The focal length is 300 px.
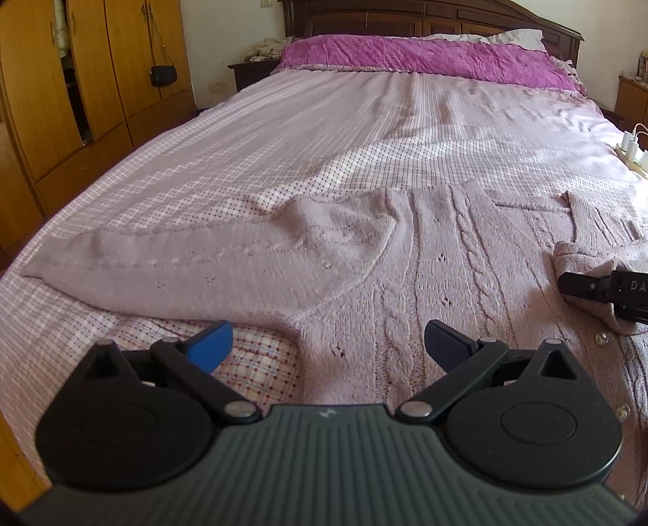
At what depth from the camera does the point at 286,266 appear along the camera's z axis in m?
0.255

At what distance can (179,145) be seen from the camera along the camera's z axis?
0.537m

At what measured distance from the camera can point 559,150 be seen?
49.6 cm

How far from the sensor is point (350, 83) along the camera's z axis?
1001mm

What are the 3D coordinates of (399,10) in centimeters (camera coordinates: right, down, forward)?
(46.3, -155.7, 147.3)

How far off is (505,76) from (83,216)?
5.683ft

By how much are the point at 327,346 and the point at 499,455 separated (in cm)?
15.5

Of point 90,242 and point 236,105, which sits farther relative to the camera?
point 236,105

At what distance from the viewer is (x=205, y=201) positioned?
0.354m

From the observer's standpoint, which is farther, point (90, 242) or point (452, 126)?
point (452, 126)

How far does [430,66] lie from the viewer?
1193 mm

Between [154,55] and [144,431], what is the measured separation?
251.2cm

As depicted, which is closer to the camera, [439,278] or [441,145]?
[439,278]

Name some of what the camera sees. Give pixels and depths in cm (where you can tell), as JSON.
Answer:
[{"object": "purple cover", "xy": [425, 57], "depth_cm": 119.1}, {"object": "wooden wardrobe", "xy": [61, 81]}, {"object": "power strip", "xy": [633, 165]}, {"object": "pale pink knitted cardigan", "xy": [405, 263], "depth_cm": 25.1}, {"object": "bed", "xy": [324, 142], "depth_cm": 49.9}]

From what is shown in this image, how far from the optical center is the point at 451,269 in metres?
0.244

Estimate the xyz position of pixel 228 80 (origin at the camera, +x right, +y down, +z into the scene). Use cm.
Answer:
(-82.1, -138.1, 210.0)

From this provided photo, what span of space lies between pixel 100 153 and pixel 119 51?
0.719m

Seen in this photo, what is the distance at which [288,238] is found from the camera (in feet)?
0.943
